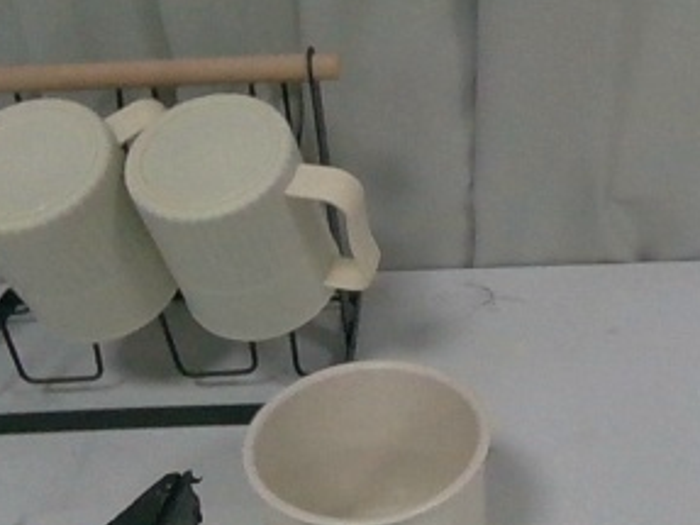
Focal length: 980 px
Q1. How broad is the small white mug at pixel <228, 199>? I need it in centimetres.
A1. 8.4

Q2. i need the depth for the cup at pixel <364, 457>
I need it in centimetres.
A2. 43.6

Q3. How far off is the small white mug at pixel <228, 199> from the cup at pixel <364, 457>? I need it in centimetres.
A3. 12.9

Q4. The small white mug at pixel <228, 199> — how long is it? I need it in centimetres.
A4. 11.8

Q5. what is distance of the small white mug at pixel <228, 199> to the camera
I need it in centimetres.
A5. 40.9

